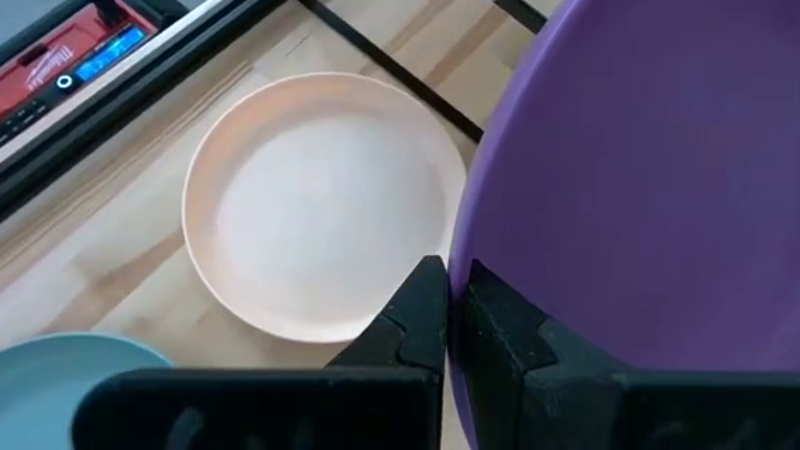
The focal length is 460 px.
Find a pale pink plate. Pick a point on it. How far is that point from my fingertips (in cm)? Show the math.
Where the fingertips would meet: pixel (455, 279), depth ~ 11.0 cm
Pale pink plate: pixel (323, 184), depth ~ 32.3 cm
Ahead = object depth - fingertip depth = 32.3 - 11.0 = 21.3 cm
Right of the fingertips ~ -7.3 cm
Down from the fingertips ~ -3.0 cm
Total distance = sqrt(ahead**2 + right**2 + down**2) = sqrt(21.3**2 + (-7.3)**2 + (-3.0)**2) = 22.7 cm
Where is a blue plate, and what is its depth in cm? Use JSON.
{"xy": [23, 387], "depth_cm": 26.2}
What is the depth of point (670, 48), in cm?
11.7
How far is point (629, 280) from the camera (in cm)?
13.6
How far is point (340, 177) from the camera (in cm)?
32.6
